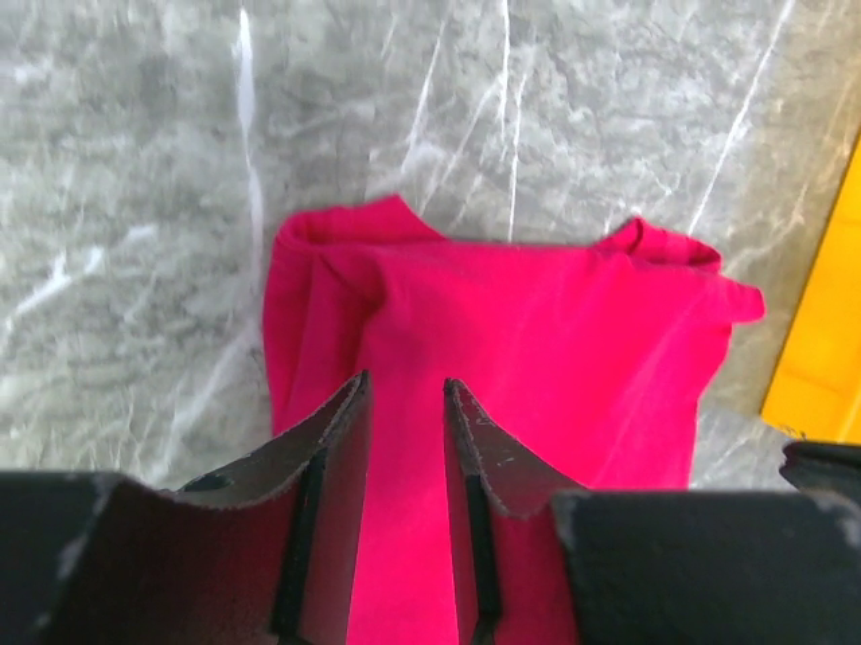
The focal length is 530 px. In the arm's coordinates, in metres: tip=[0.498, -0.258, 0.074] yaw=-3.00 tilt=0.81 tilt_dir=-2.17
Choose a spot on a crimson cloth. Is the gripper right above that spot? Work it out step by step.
Crimson cloth: at (589, 350)
Spot straight below the gripper: (348, 349)
Gap right in the picture ≈ 0.120 m
Gap up in the picture ≈ -0.023 m
Picture right, in the arm's axes = (cos(yaw), sin(yaw)) = (cos(-3.00), sin(-3.00)) = (-0.990, -0.141)
Picture up, in the arm's axes = (-sin(yaw), cos(yaw)) = (0.141, -0.990)
Move = gap right × picture right + gap up × picture up = 0.120 × (-0.990, -0.141) + (-0.023) × (0.141, -0.990) = (-0.122, 0.006) m
New position = tip + move = (0.498, -0.258) + (-0.122, 0.006) = (0.376, -0.252) m
Distance to move = √((-0.122)² + 0.006²) = 0.122 m
Lined up (within 0.02 m)? 0.122 ≥ 0.02, so no
